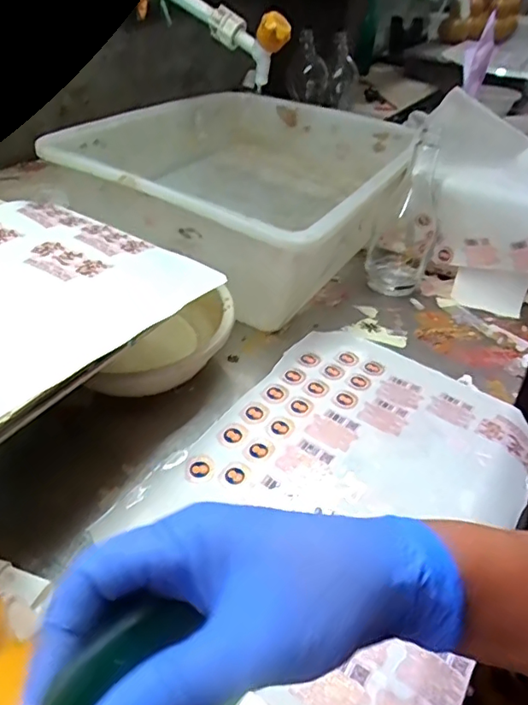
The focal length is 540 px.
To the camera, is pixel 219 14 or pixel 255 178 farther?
pixel 255 178

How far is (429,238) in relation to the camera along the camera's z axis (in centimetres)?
73.8

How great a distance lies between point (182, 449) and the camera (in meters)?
0.496

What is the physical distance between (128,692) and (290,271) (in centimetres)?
42.9

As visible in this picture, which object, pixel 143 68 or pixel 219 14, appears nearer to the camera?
pixel 219 14

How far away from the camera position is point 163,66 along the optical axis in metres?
1.201

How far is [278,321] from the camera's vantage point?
2.015 ft

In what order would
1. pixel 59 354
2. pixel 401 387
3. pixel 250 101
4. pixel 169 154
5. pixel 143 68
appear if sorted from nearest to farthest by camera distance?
pixel 59 354, pixel 401 387, pixel 169 154, pixel 250 101, pixel 143 68

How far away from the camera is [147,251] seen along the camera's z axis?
50.0 cm

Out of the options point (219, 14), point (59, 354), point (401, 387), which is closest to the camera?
point (59, 354)

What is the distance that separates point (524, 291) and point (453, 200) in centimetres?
17.0

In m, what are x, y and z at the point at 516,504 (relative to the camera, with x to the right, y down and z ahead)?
(0.234, 0.141, 0.504)

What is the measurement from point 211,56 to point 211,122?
38.6 centimetres

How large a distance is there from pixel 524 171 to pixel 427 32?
1.386 m

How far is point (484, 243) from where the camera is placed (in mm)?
710

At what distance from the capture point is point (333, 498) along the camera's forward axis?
1.534 feet

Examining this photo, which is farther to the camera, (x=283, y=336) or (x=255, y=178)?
(x=255, y=178)

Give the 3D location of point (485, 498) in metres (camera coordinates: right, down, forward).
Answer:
(0.202, 0.133, 0.495)

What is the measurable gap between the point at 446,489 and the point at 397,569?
0.315 metres

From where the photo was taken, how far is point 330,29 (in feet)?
3.507

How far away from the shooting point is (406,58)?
160.1 cm

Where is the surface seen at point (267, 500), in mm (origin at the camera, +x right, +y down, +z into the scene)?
(3, 126, 462)

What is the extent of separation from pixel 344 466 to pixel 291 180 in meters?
0.512
